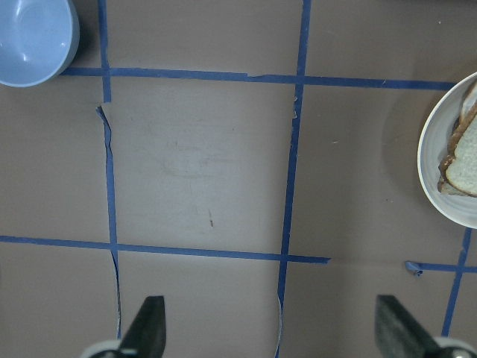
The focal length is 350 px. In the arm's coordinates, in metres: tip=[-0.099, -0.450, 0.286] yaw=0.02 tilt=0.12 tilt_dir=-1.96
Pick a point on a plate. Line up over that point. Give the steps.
Plate: at (459, 209)
Spot straight below the gripper: (261, 174)
Error right in the image ≈ 0.249 m
Error up in the image ≈ -0.047 m
Image right, in the arm's axes = (cos(yaw), sin(yaw)) = (cos(0.02), sin(0.02)) = (1.000, 0.020)
Image up, in the arm's axes = (-sin(yaw), cos(yaw)) = (-0.020, 1.000)
Move = error right · image right + error up · image up = 0.249 · (1.000, 0.020) + (-0.047) · (-0.020, 1.000) = (0.250, -0.042) m
New position = tip + move = (-0.099, -0.450) + (0.250, -0.042) = (0.151, -0.492) m
Length of the move = √(0.250² + (-0.042)²) = 0.254 m
Lined up before the move (within 0.02 m)? 0.254 ≥ 0.02, so no
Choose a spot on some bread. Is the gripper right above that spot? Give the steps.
Bread: at (457, 180)
Spot straight below the gripper: (261, 174)
Error right in the image ≈ 0.236 m
Error up in the image ≈ -0.008 m
Image right, in the arm's axes = (cos(yaw), sin(yaw)) = (cos(0.02), sin(0.02)) = (1.000, 0.020)
Image up, in the arm's axes = (-sin(yaw), cos(yaw)) = (-0.020, 1.000)
Move = error right · image right + error up · image up = 0.236 · (1.000, 0.020) + (-0.008) · (-0.020, 1.000) = (0.236, -0.003) m
New position = tip + move = (-0.099, -0.450) + (0.236, -0.003) = (0.137, -0.453) m
Length of the move = √(0.236² + (-0.003)²) = 0.236 m
Lined up (within 0.02 m)? 0.236 ≥ 0.02, so no
